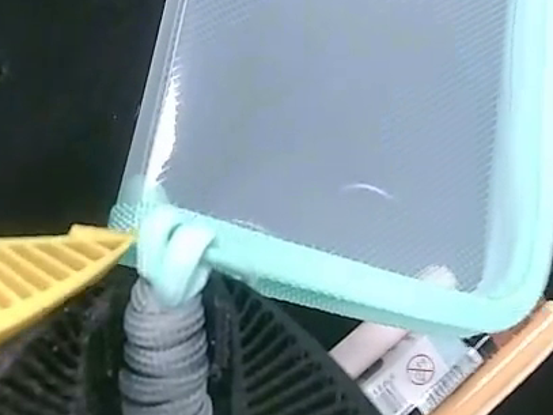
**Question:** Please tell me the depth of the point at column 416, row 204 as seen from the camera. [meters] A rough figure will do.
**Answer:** 0.21 m.

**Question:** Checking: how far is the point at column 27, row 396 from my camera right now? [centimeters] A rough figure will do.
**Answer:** Maybe 9 cm.

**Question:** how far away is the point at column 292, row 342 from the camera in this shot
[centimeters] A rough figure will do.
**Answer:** That's 10 cm.

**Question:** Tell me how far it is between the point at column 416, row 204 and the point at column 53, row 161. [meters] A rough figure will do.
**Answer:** About 0.12 m apart.

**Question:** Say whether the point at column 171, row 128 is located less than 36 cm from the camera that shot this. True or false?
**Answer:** true

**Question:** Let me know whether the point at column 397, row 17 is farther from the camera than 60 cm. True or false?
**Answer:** false

